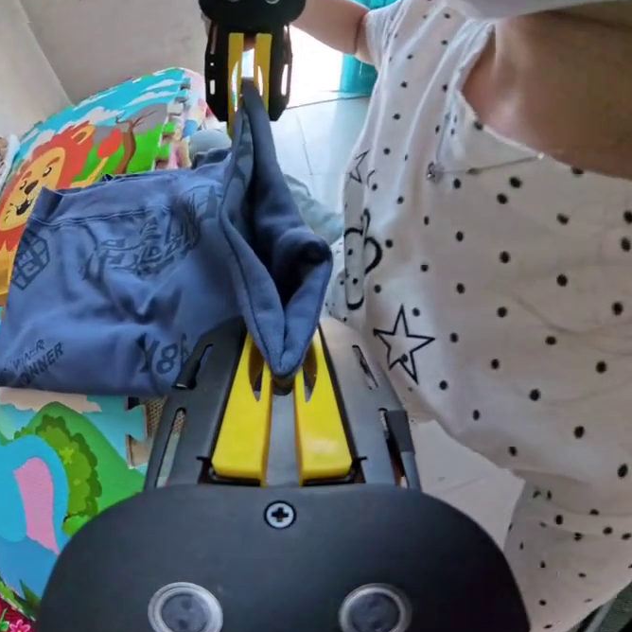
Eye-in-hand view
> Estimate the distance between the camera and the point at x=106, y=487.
267 mm
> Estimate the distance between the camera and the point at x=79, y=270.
313 mm
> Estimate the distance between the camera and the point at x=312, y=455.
66 mm
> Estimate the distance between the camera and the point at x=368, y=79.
1581 mm
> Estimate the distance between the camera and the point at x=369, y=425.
74 mm
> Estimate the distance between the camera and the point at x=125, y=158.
430 mm
